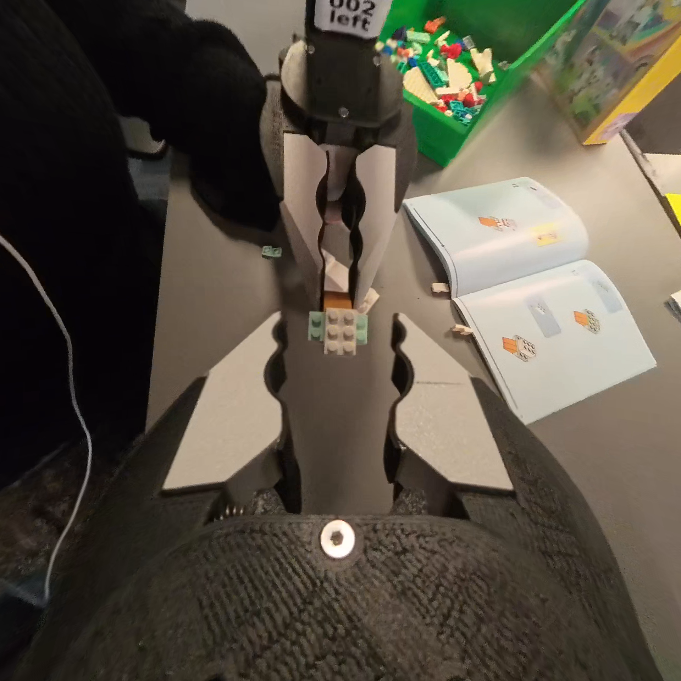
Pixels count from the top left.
Does the spot at pixel (276, 206) sit beyond the 0.12 m mark from the camera?
A: No
B: Yes
=> B
Does the spot at pixel (125, 108) sit beyond the 0.2 m mark from the camera?
A: No
B: Yes
=> B
Does the spot at pixel (583, 308) sit beyond the 0.1 m mark from the camera?
A: Yes
B: No
=> A
Does the spot at pixel (79, 322) sit beyond the 0.1 m mark from the camera?
A: Yes
B: No
=> A
Does the spot at pixel (441, 70) sit beyond the 0.27 m mark from the camera?
A: Yes
B: No
=> A
